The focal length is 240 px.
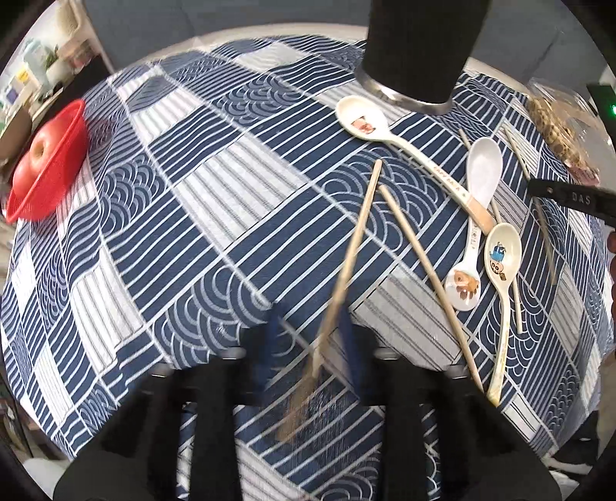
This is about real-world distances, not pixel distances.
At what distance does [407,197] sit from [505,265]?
0.095 meters

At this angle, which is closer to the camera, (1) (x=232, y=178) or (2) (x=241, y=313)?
(2) (x=241, y=313)

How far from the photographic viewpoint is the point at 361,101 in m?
0.164

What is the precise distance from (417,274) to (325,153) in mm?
105

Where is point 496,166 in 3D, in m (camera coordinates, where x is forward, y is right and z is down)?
(0.138, 0.153, -0.069)

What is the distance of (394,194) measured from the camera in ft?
0.500

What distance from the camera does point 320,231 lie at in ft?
0.470

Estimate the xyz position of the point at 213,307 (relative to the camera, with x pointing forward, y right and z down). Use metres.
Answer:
(0.128, -0.055, 0.033)

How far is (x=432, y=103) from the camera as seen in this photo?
17.8 cm

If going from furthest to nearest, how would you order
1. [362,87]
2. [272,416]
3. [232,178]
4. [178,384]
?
1. [362,87]
2. [232,178]
3. [272,416]
4. [178,384]

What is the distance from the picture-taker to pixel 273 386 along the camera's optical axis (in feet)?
0.374

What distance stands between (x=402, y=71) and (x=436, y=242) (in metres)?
0.156

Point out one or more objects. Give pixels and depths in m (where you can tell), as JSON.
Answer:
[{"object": "worktop", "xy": [193, 216], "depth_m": 0.147}, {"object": "dark holder", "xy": [420, 50]}]

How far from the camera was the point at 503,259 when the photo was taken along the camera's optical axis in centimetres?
13.2

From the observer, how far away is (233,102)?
18.6cm

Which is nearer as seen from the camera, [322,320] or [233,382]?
[233,382]

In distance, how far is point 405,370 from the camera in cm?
7.0

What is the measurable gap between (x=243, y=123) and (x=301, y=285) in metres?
0.142
